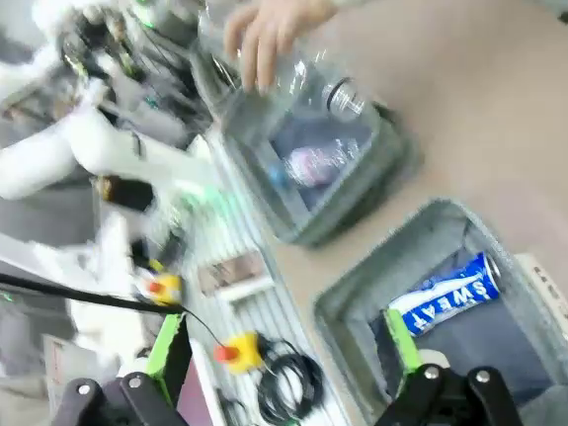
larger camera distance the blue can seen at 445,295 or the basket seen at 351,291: the basket
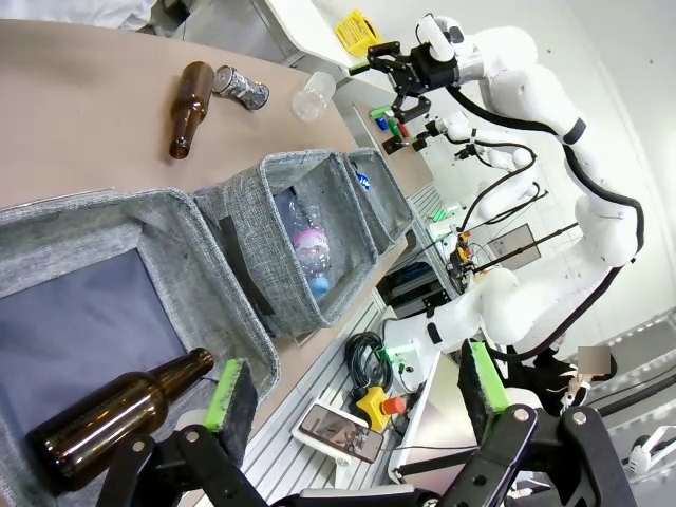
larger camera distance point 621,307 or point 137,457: point 621,307
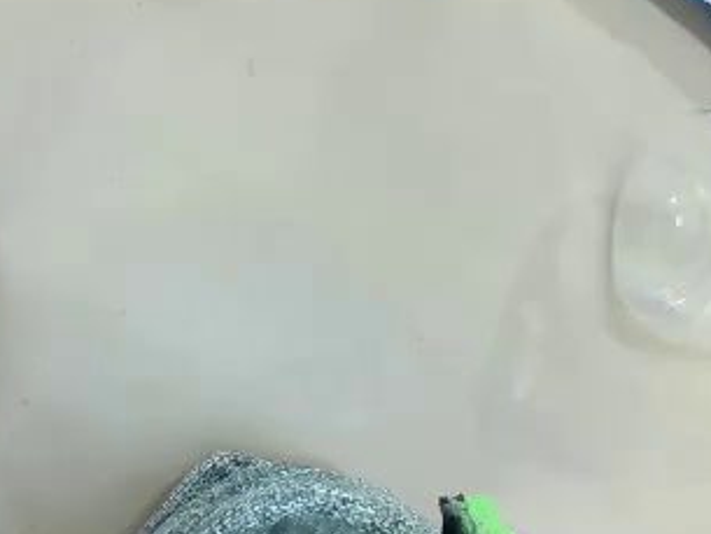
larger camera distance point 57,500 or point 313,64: point 313,64
